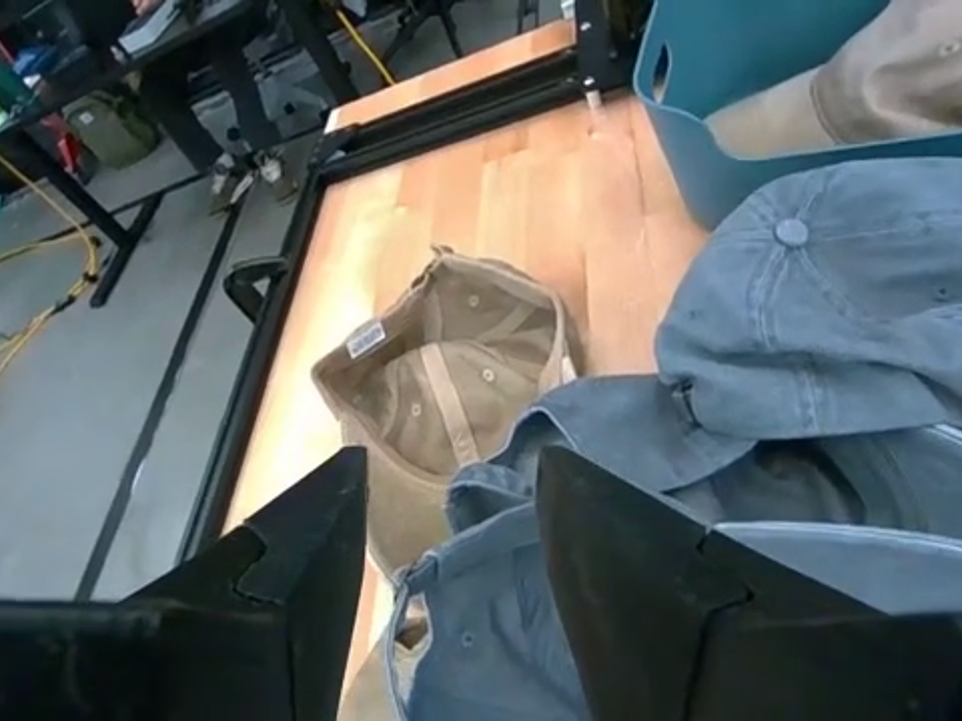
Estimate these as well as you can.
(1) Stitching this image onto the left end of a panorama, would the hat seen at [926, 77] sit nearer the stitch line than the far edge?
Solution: yes
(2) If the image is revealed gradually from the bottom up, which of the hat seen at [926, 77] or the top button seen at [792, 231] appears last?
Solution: the hat
